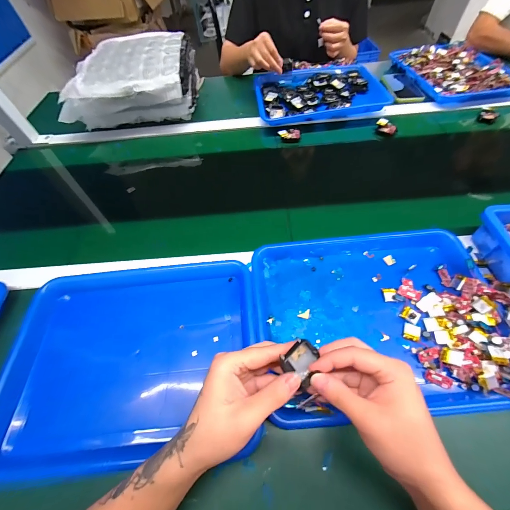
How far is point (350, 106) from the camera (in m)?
0.660
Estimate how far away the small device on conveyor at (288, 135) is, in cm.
62.5
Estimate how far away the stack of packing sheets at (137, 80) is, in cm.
70.1
